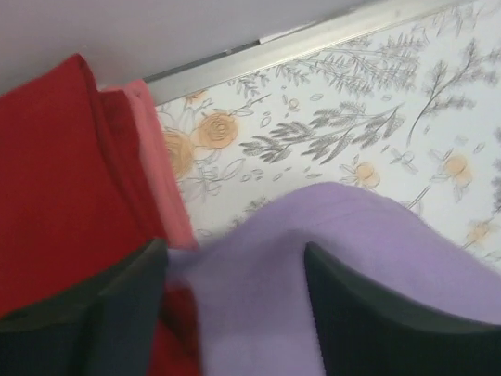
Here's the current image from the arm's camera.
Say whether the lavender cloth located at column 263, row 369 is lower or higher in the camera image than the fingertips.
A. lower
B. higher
A. lower
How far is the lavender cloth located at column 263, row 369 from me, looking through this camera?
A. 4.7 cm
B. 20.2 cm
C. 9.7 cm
B. 20.2 cm
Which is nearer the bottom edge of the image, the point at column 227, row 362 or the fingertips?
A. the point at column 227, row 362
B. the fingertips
A. the point at column 227, row 362
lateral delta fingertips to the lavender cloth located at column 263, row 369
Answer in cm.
Right by 1.8 cm.
